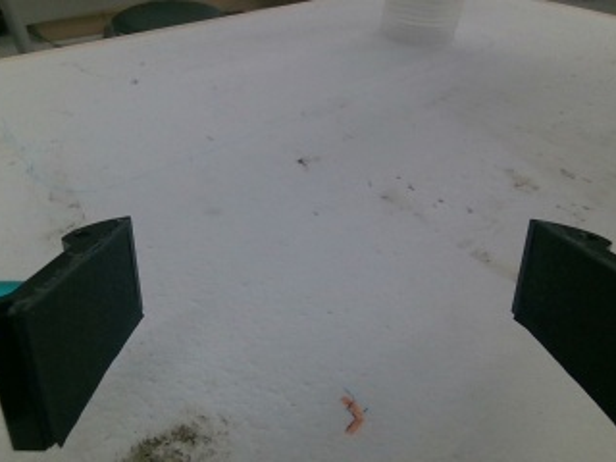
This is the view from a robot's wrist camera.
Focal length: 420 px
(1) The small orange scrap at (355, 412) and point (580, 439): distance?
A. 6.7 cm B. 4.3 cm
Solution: A
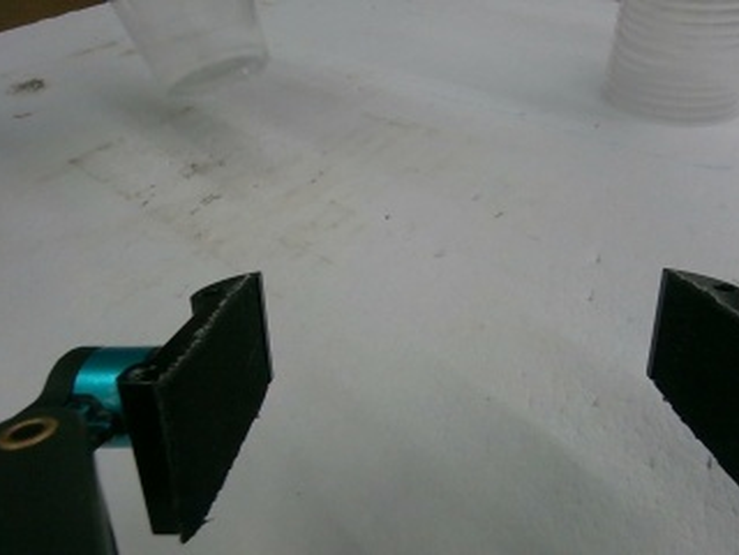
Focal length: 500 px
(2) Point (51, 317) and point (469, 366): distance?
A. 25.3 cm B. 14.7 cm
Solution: B
